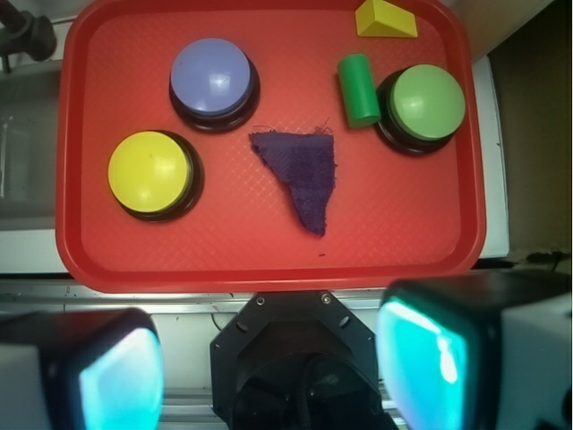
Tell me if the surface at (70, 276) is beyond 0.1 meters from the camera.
Yes

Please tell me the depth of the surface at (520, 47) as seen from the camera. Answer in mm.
256

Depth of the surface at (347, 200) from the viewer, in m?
0.281

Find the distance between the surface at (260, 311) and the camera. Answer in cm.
26.1

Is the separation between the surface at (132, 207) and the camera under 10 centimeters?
No

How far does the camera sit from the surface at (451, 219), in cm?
28.4

